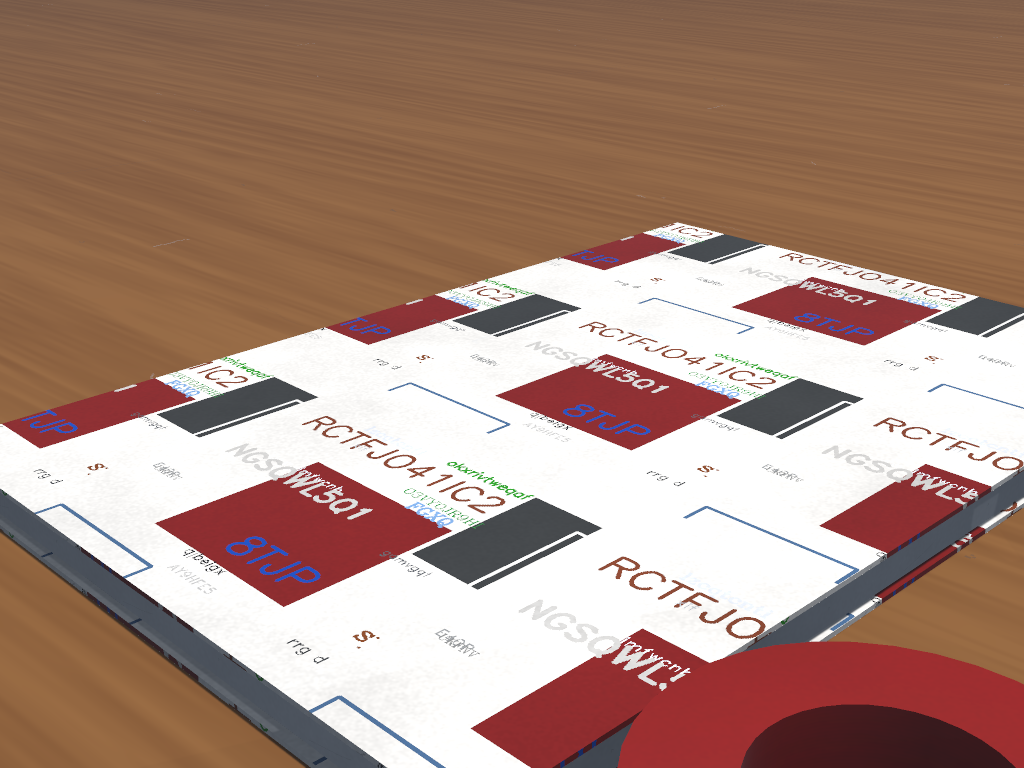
> How far is the point at column 821, row 140 from me, looking through this camera?
Approximately 0.546 m.
> How far is the point at column 797, row 636 from me, looking through this camera?
Approximately 0.208 m.
> How far is the point at column 770, row 701 from me, looking through this camera?
Approximately 0.165 m.
> How far is the point at column 333, row 610 from me, looking through this camera?
Approximately 0.203 m.
> How far is the point at column 473, row 619 from me, looking through this camera?
Approximately 0.201 m.
